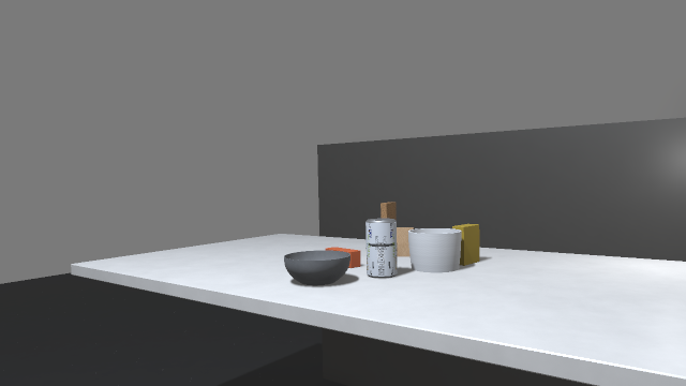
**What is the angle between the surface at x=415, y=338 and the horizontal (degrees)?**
90°

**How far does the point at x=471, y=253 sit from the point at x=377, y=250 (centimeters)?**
27.8 cm

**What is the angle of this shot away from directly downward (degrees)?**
88°

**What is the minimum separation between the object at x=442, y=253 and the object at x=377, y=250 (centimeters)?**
5.4 cm

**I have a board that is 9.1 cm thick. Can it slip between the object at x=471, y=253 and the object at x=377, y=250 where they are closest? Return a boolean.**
true

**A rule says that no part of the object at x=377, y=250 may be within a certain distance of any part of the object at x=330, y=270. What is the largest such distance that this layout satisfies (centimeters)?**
4.3 cm

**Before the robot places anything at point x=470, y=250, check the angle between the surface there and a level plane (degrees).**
90°

